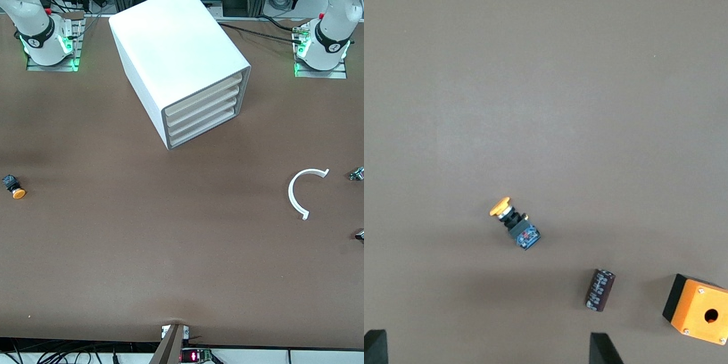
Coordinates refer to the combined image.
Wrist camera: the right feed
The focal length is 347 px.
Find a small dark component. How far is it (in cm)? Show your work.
Location: (599, 291)
Edge pixels: (591, 309), (606, 271)
Size in pixels = √((606 - 591)² + (309 - 271)²) = 41 px
Real size ≈ 6.5 cm
Distance = focal length · real size / size in pixels = 347 · 6.5 / 41 = 55.0 cm
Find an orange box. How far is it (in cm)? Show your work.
Location: (701, 309)
Edge pixels: (692, 337), (709, 284)
Size in pixels = √((709 - 692)² + (337 - 284)²) = 56 px
Real size ≈ 8.3 cm
Distance = focal length · real size / size in pixels = 347 · 8.3 / 56 = 51.4 cm
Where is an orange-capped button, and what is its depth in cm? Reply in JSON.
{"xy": [514, 224], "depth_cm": 51.7}
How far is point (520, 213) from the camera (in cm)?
53.8
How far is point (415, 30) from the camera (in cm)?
49.9
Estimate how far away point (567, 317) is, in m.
0.562
